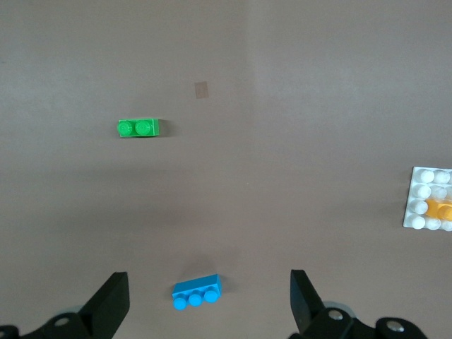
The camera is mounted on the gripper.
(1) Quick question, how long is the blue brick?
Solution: ~9.9 centimeters
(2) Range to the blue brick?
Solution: ~54.9 centimeters
